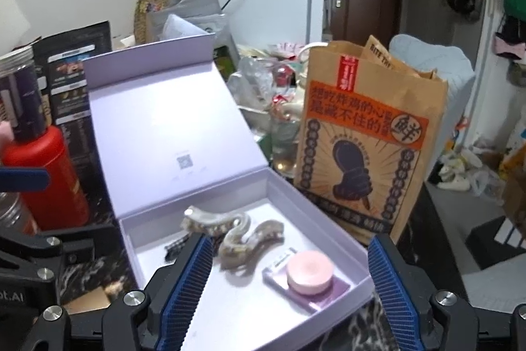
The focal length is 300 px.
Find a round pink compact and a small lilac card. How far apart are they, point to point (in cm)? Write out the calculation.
Round pink compact: at (308, 270), depth: about 30.2 cm
Small lilac card: at (276, 276), depth: about 31.9 cm
Offset across the image: about 3.8 cm
Depth offset = 31.9 - 30.2 = 1.7 cm
Distance = sqrt(offset across the image^2 + depth offset^2) = sqrt(3.8^2 + 1.7^2) = 4.2 cm
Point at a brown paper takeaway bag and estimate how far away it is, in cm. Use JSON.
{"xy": [370, 118], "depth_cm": 31.1}
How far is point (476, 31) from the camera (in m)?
1.648
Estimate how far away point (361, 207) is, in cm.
36.1
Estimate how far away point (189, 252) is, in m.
0.095
